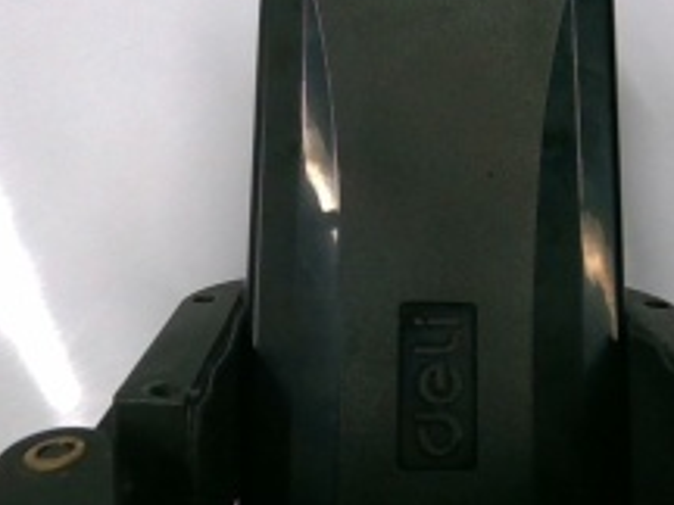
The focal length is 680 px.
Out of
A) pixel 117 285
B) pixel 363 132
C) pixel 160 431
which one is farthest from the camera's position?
pixel 117 285

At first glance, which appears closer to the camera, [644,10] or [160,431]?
[160,431]

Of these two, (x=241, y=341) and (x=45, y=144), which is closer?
(x=241, y=341)

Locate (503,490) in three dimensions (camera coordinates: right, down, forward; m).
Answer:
(0.018, 0.026, 0.073)

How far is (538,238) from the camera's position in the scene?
79mm

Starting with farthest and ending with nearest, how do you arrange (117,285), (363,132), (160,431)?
(117,285) > (363,132) > (160,431)

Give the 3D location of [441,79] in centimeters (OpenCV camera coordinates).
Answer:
(1.3, -2.1, 8.2)

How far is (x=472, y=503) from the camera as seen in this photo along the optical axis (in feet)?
0.240

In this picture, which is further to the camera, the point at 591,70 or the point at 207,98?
the point at 207,98

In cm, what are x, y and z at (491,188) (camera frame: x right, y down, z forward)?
(1.8, -0.7, 8.0)

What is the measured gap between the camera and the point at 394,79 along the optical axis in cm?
8.2

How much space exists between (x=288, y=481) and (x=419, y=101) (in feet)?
0.153

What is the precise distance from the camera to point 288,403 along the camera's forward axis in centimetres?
7.6

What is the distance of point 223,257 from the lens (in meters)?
0.117

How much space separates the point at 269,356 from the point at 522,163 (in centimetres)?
3.7

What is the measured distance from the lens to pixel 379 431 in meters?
0.075

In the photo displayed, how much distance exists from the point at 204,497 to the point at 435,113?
5.0 cm

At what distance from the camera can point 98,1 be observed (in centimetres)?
12.6

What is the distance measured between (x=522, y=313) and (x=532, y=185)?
1.5cm

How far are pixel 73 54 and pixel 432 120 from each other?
0.248ft

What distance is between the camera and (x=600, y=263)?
3.10 inches

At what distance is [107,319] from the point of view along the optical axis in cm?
11.5

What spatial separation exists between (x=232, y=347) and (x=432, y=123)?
3.5cm
